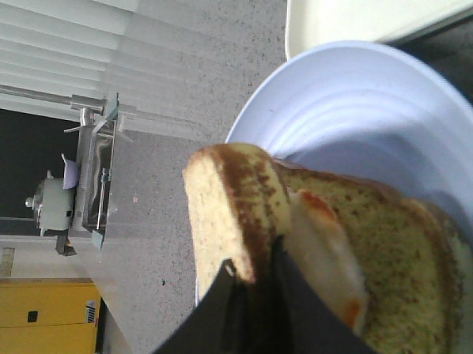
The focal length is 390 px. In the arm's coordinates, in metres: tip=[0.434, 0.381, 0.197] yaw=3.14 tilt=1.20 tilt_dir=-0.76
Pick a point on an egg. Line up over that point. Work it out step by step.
Egg: at (316, 237)
Where the gripper would land: (351, 289)
Offset right in the picture ≈ -0.002 m
Offset up in the picture ≈ 0.018 m
Picture right, in the arm's axes = (cos(yaw), sin(yaw)) = (cos(3.14), sin(3.14)) = (-1.000, 0.002)
Picture up, in the arm's axes = (-sin(yaw), cos(yaw)) = (-0.002, -1.000)
Move = offset right × picture right + offset up × picture up = -0.002 × (-1.000, 0.002) + 0.018 × (-0.002, -1.000) = (0.002, -0.018) m
New position = tip + move = (0.434, 0.381) + (0.002, -0.018) = (0.436, 0.363) m
Length of the move = √(0.002² + (-0.018)²) = 0.018 m
Lined up to begin with (within 0.02 m)? 0.018 < 0.02, so yes
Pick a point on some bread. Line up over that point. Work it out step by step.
Bread: at (228, 202)
Where the gripper would land: (351, 289)
Offset right in the picture ≈ 0.014 m, ignoring height (the point only appears left of the landing spot because of the viewpoint)
Offset up in the picture ≈ 0.021 m
Picture right, in the arm's axes = (cos(yaw), sin(yaw)) = (cos(3.14), sin(3.14)) = (-1.000, 0.002)
Picture up, in the arm's axes = (-sin(yaw), cos(yaw)) = (-0.002, -1.000)
Move = offset right × picture right + offset up × picture up = 0.014 × (-1.000, 0.002) + 0.021 × (-0.002, -1.000) = (-0.014, -0.021) m
New position = tip + move = (0.434, 0.381) + (-0.014, -0.021) = (0.420, 0.360) m
Length of the move = √((-0.014)² + (-0.021)²) = 0.025 m
Lined up to begin with (within 0.02 m)? 0.025 ≥ 0.02, so no
